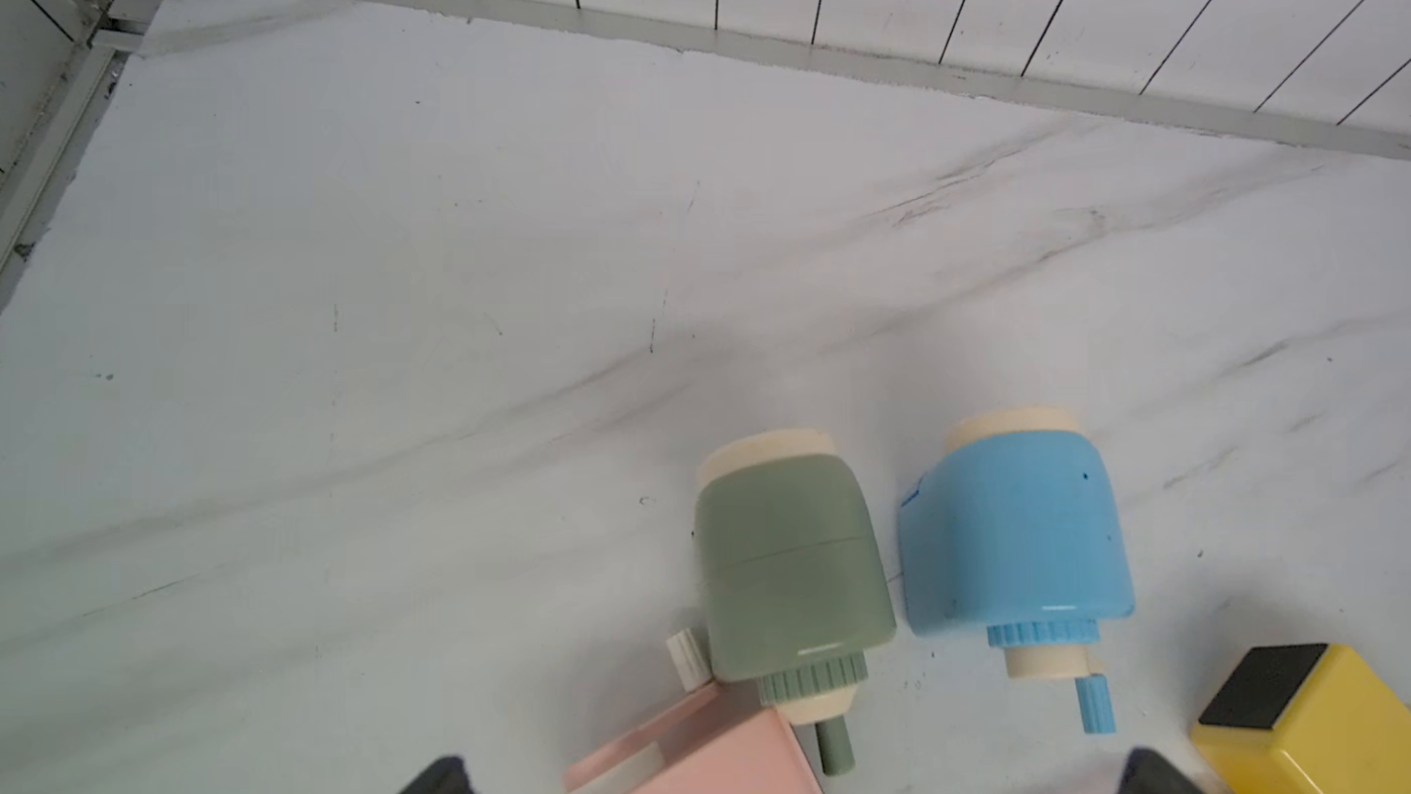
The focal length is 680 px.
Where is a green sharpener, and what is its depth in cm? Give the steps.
Position in the image: (790, 559)
Edges: (706, 615), (887, 592)
Apparent size = √((887 − 706)² + (615 − 592)²) = 182 px
Real size ≈ 5.4 cm
Distance = focal length × real size ÷ apparent size = 680 × 5.4 ÷ 182 = 20.2 cm
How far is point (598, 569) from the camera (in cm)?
26.4
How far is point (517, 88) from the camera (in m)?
0.337
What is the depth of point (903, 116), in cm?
36.2
